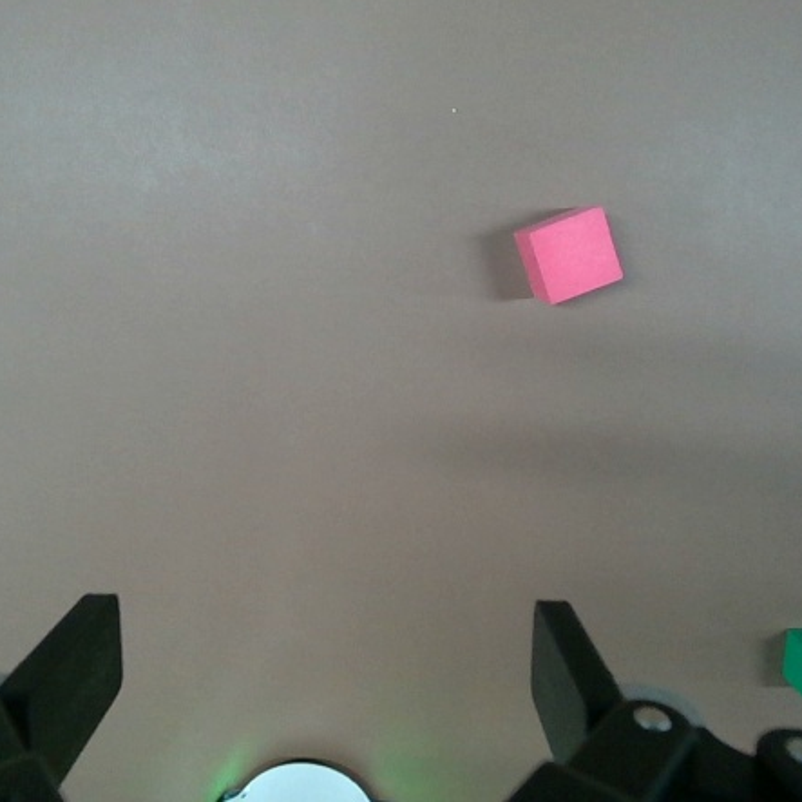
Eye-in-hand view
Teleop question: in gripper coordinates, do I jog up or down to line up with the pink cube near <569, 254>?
up
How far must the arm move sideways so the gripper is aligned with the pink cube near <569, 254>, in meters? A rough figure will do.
right by 0.16 meters
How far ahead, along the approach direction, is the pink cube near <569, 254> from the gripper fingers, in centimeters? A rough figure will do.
39 centimeters
